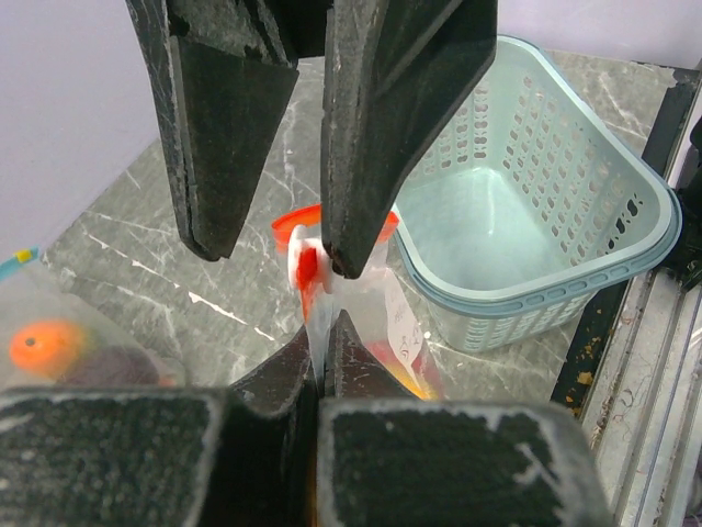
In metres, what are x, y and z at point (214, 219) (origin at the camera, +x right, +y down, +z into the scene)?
(-0.033, -0.012, 0.104)

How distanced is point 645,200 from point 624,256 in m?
0.071

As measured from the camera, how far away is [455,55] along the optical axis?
0.106 meters

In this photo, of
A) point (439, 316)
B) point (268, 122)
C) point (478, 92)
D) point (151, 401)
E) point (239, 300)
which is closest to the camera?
point (151, 401)

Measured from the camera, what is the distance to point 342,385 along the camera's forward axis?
0.082m

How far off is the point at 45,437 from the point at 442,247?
49.8 centimetres

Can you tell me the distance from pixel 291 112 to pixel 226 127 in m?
0.643

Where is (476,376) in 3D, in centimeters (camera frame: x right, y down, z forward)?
(12.8, 11.1, 43.3)

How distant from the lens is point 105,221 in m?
0.653

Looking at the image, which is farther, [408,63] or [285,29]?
[285,29]

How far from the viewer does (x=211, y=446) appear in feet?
0.107

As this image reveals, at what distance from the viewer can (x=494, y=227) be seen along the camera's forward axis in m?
0.513

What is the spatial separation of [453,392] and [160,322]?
36.4 centimetres

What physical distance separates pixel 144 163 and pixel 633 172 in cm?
68.3

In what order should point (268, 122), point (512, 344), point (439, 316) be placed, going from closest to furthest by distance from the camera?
point (268, 122), point (439, 316), point (512, 344)

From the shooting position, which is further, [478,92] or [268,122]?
[478,92]

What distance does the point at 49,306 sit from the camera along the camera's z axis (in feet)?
1.355

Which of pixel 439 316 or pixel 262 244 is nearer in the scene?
pixel 439 316

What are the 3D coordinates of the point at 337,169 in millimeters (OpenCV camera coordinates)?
(-2, -19, 83)

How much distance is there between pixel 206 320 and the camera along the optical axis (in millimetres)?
527

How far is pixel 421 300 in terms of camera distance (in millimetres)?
487

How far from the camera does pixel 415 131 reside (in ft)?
0.333

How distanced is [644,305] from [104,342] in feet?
1.780
